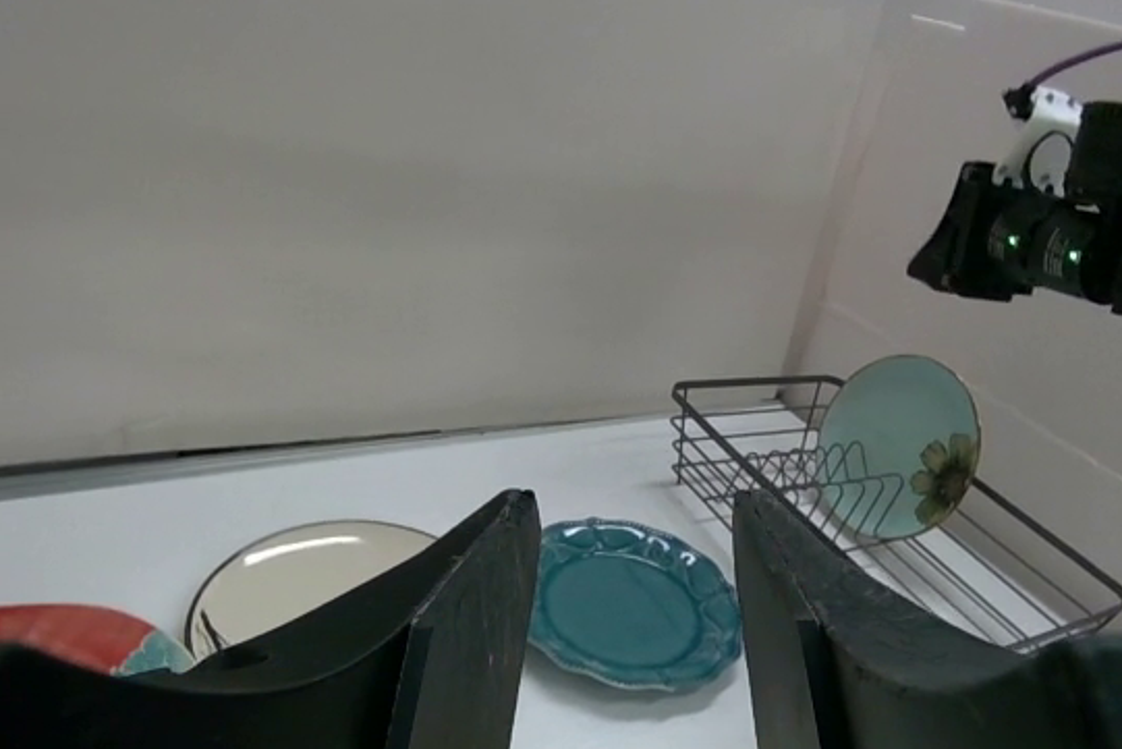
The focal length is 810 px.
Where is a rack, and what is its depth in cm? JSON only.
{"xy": [986, 569], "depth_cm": 89.7}
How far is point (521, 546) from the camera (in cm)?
13.3
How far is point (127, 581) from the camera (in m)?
0.579
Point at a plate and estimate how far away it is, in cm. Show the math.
Position in the image: (899, 434)
Edges: (898, 355), (898, 538)
Size in pixels = 538 - 355 = 183 px
Real size ≈ 18.5 cm
Distance = focal length · real size / size in pixels = 810 · 18.5 / 183 = 81.9 cm
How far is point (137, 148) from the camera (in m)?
0.591
